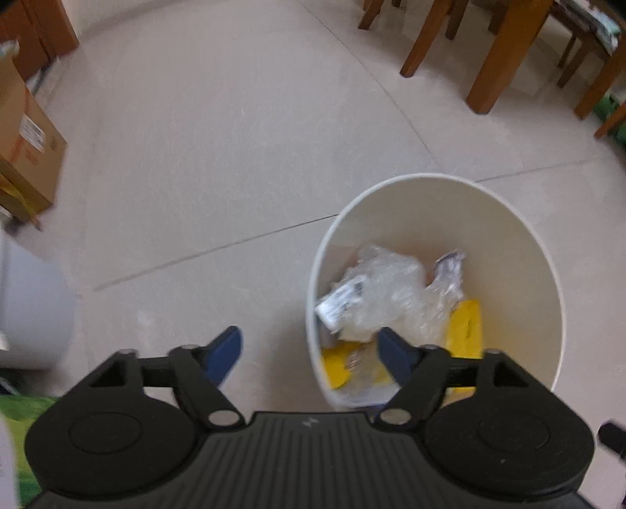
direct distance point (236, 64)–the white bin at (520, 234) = 79.0 cm.
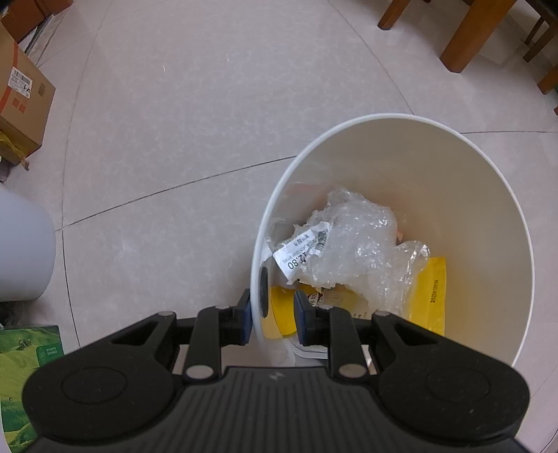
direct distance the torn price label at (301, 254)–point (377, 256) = 6.1 cm.
